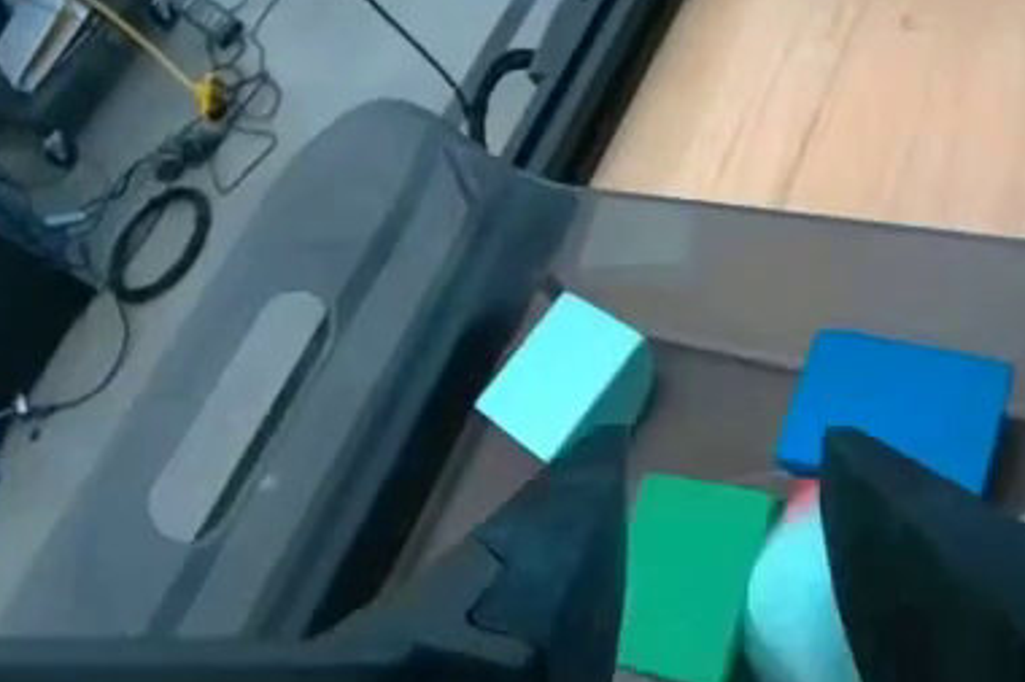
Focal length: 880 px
Question: To move the view from the green block at <689, 580> over to the blue block at <899, 405>, should the camera pan right or left?
Answer: right

Question: With y growing downward, would a filter keeping objects whose y is greater than the y of the pale teal cube at <562, 376> keep the green block at <689, 580>?
Answer: yes

Question: If the blue block at <899, 405> were stacked directly on top of the pale teal cube at <562, 376>, which way would the blue block at <899, 405> have to shift sideways in the image: left or right?
Answer: left

Question: Suppose a half-photo thumbnail must exclude the green block at <689, 580>. Which half, left or right, should it show?
Answer: left

Question: Rejecting the object shown lower in the frame, which of the green block at <689, 580> or the blue block at <899, 405> would be chosen?
Answer: the blue block

